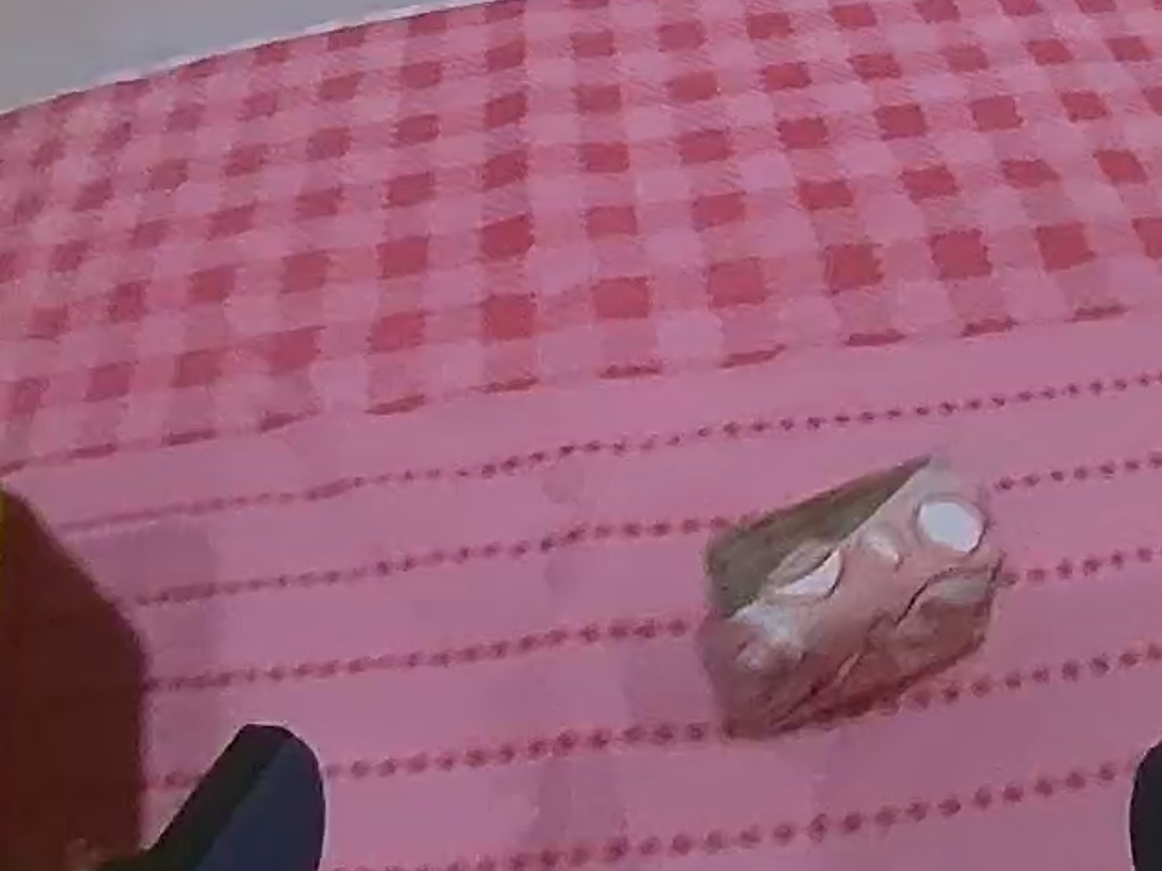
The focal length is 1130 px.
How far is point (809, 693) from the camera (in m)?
0.17
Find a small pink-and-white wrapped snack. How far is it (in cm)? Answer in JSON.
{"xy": [852, 594], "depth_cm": 16.3}
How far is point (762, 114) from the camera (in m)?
0.29
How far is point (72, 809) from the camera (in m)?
0.15
